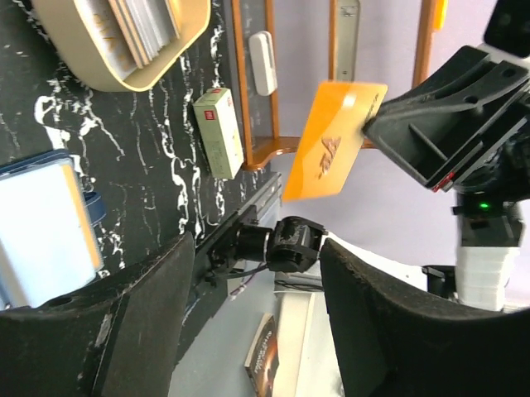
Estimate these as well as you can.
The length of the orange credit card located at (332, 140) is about 8 cm.
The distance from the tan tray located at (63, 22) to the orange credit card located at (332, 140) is 19 cm.
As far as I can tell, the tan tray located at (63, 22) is 21 cm from the camera.
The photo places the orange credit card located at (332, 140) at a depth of 21 cm.
